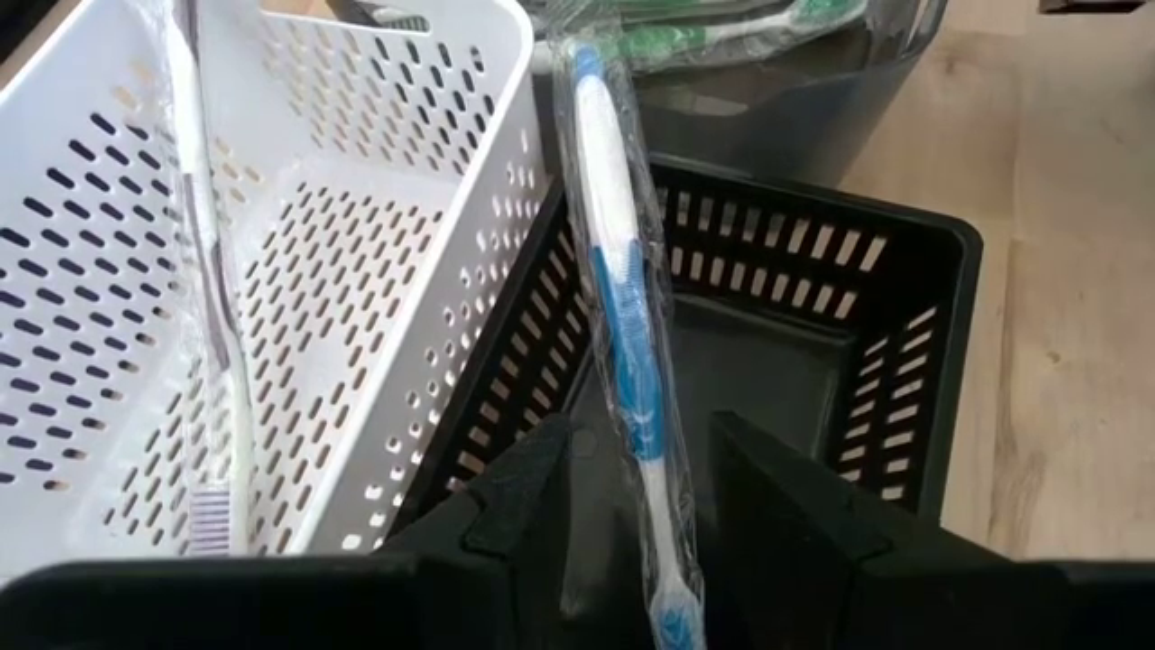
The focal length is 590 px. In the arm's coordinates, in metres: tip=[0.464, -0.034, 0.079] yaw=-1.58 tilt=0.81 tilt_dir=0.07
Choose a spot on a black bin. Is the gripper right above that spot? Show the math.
Black bin: pixel (849, 343)
Where the gripper would land: (636, 482)
Gap right in the image ≈ 0.071 m
Gap up in the image ≈ 0.049 m
Image right, in the arm's axes = (cos(yaw), sin(yaw)) = (cos(-1.58), sin(-1.58)) = (-0.009, -1.000)
Image up, in the arm's axes = (-sin(yaw), cos(yaw)) = (1.000, -0.009)
Move = gap right × image right + gap up × image up = 0.071 × (-0.009, -1.000) + 0.049 × (1.000, -0.009) = (0.048, -0.071) m
Target = tip + move = (0.464, -0.034) + (0.048, -0.071) = (0.512, -0.105) m
Distance to move = √(0.048² + (-0.071)²) = 0.086 m
Lined up (within 0.02 m)? 0.086 ≥ 0.02, so no
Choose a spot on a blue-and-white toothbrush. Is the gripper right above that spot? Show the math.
Blue-and-white toothbrush: pixel (614, 253)
Where the gripper would land: (636, 482)
Gap right in the image ≈ -0.004 m
Gap up in the image ≈ 0.057 m
Image right, in the arm's axes = (cos(yaw), sin(yaw)) = (cos(-1.58), sin(-1.58)) = (-0.009, -1.000)
Image up, in the arm's axes = (-sin(yaw), cos(yaw)) = (1.000, -0.009)
Move = gap right × image right + gap up × image up = -0.004 × (-0.009, -1.000) + 0.057 × (1.000, -0.009) = (0.057, 0.003) m
Target = tip + move = (0.464, -0.034) + (0.057, 0.003) = (0.521, -0.031) m
Distance to move = √(0.057² + 0.003²) = 0.057 m
Lined up (within 0.02 m)? 0.057 ≥ 0.02, so no
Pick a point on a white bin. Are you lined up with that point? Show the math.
White bin: pixel (361, 199)
Where the gripper would land: (636, 482)
Gap right in the image ≈ -0.107 m
Gap up in the image ≈ 0.122 m
Image right, in the arm's axes = (cos(yaw), sin(yaw)) = (cos(-1.58), sin(-1.58)) = (-0.009, -1.000)
Image up, in the arm's axes = (-sin(yaw), cos(yaw)) = (1.000, -0.009)
Move = gap right × image right + gap up × image up = -0.107 × (-0.009, -1.000) + 0.122 × (1.000, -0.009) = (0.123, 0.106) m
Target = tip + move = (0.464, -0.034) + (0.123, 0.106) = (0.587, 0.072) m
Distance to move = √(0.123² + 0.106²) = 0.162 m
Lined up (within 0.02 m)? 0.162 ≥ 0.02, so no
